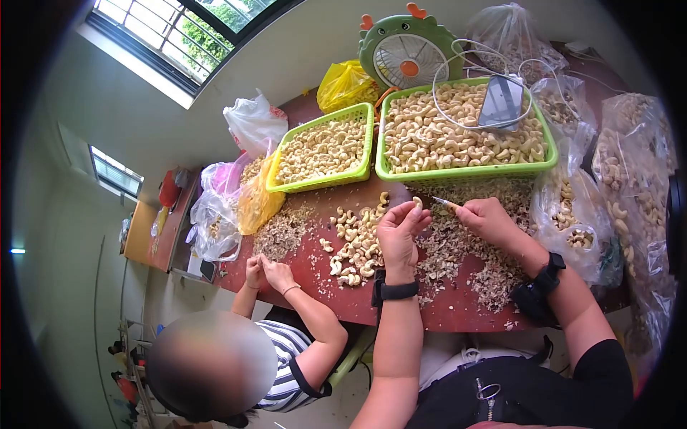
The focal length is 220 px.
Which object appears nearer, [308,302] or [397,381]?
[397,381]

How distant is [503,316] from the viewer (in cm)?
28.0

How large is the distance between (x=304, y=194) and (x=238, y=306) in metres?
0.39

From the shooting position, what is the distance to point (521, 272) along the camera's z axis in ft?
0.93

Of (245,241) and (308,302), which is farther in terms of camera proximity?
(245,241)

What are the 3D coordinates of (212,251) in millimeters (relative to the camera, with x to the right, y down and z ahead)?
(-490, 94, 672)

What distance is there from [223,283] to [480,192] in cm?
86.5

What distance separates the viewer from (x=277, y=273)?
458mm

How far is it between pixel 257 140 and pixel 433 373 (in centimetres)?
96.1

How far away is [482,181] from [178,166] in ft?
7.42

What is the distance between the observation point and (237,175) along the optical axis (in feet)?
2.88

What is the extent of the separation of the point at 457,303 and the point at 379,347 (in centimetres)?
15.4

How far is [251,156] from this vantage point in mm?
826

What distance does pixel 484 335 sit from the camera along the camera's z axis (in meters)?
0.35

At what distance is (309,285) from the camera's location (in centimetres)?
50.8

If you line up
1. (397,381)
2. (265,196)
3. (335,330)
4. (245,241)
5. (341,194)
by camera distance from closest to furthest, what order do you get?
1. (397,381)
2. (335,330)
3. (341,194)
4. (265,196)
5. (245,241)

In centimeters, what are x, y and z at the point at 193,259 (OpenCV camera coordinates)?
(-134.0, 29.7, 153.2)

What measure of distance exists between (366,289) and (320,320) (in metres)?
0.11

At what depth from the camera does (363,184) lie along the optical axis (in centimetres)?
54.2

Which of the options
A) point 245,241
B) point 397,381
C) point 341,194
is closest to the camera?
point 397,381

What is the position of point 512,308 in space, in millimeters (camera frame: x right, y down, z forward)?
(276, 141, 277)

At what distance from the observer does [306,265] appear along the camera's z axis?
1.744 feet
